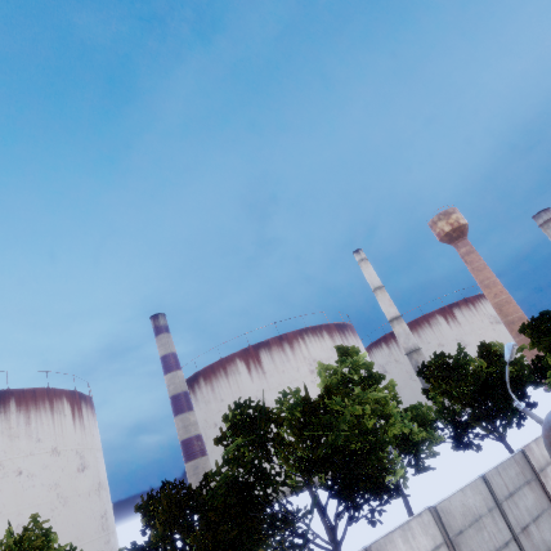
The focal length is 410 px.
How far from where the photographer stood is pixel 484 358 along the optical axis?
2668 centimetres

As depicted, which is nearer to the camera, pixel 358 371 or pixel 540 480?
pixel 540 480

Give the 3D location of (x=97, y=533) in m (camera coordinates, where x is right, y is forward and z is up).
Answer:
(-29.58, 67.60, -42.30)

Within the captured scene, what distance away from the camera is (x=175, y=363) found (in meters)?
75.7

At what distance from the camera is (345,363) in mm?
22530

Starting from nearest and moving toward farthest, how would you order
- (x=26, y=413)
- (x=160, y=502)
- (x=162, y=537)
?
(x=162, y=537) → (x=160, y=502) → (x=26, y=413)

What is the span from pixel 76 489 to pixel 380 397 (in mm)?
65944

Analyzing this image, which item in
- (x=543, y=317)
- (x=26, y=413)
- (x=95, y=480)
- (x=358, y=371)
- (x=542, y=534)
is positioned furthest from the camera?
(x=95, y=480)

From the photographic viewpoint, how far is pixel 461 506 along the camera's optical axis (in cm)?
1415

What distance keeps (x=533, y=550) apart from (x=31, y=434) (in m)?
70.0

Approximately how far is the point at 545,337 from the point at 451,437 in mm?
10799

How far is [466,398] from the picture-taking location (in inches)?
933

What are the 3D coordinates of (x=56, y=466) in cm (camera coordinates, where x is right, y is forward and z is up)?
(-3541, 6486, -3061)

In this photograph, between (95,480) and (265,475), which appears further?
(95,480)

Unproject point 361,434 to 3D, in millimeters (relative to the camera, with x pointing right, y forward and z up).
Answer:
(3248, 16870, -6232)

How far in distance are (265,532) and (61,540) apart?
63.6 metres

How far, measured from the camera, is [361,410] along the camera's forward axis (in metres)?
15.5

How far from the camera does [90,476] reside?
71.6m

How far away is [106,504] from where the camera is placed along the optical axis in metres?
74.7

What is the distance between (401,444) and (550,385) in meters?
14.5

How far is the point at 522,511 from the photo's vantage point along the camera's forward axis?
15.4 m

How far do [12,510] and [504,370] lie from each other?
215 feet

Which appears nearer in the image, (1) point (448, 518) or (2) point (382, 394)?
(1) point (448, 518)
